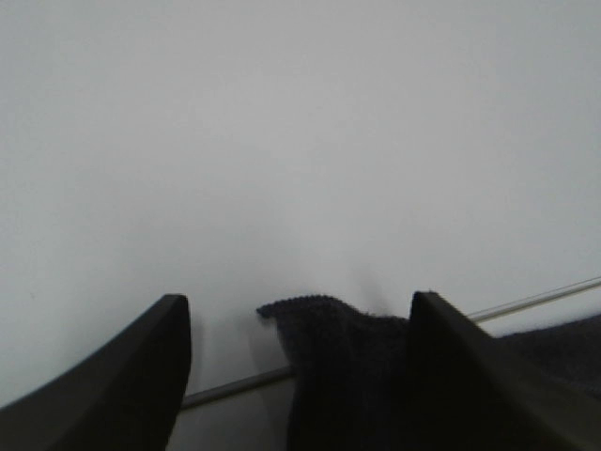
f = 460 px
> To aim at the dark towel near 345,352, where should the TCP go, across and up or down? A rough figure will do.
Adjust 1 inch right and 1 inch down.
